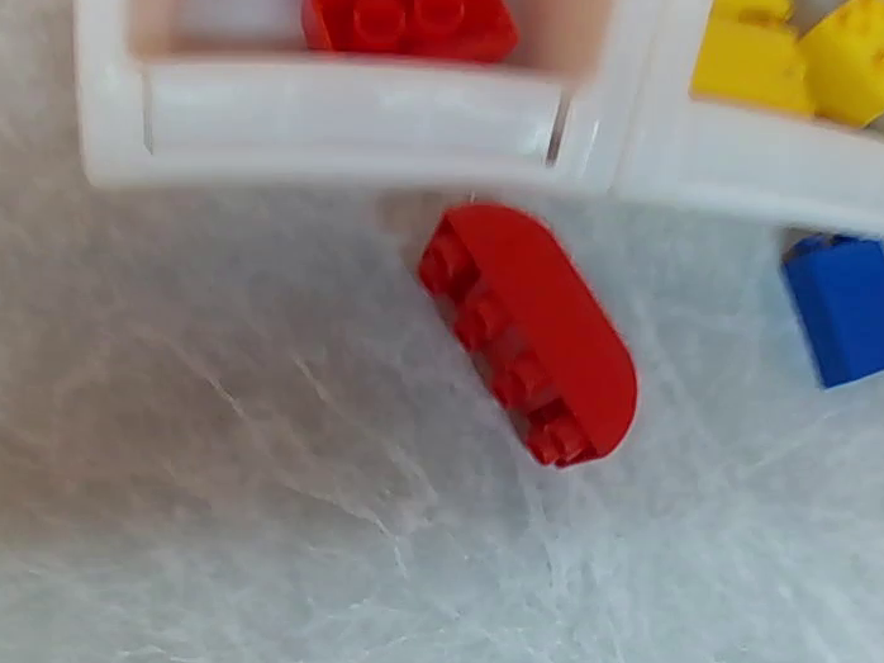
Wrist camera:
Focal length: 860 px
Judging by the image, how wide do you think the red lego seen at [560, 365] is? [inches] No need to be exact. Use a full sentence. In reality, the red lego seen at [560, 365] is 1in wide.
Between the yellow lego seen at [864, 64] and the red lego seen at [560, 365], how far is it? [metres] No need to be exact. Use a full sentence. From the red lego seen at [560, 365] to the yellow lego seen at [864, 64] it is 0.13m.
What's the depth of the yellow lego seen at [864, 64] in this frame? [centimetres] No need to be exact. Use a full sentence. Along the camera's viewing axis, the yellow lego seen at [864, 64] is 21cm out.
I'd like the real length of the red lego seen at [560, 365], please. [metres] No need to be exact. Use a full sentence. The longest measurement of the red lego seen at [560, 365] is around 0.06m.
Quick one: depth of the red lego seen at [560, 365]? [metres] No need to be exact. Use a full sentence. Measured from the camera, the red lego seen at [560, 365] is 0.18m away.
